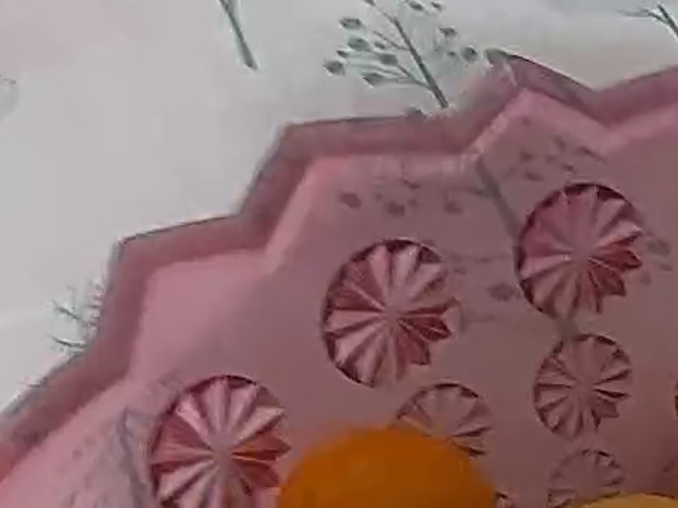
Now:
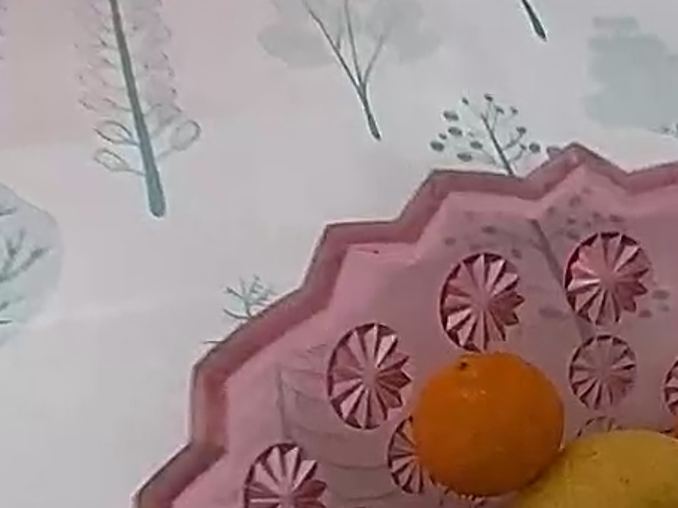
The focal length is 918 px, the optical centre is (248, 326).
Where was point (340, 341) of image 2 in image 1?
[164, 412]
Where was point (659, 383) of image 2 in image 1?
[667, 393]
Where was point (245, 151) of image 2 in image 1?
[75, 108]
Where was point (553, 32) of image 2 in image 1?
out of view
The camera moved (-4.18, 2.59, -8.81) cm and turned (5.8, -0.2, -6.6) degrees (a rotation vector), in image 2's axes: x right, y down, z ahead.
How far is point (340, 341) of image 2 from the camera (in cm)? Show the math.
Same point in image 1: (164, 412)
Lens distortion: small
With the camera's turn undone = (164, 412) rotated by (-5.8, 0.2, 6.6) degrees = (151, 496)
Disparity in x = 151 − 340 = -189 px
Pixels from centre = 151 − 248 = -97 px
Depth = (focal length × move right − pixels from centre × move ahead) ÷ disparity = (918 × (-4.18) − (-97) × (-8.81)) ÷ (-189) = (-3837.24 − 854.57) ÷ (-189) = -4691.81 ÷ (-189) = 24.8 cm
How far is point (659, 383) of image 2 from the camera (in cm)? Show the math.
Same point in image 1: (667, 393)
Lens distortion: too large to triangulate
Estimated depth ≈ 27.3 cm
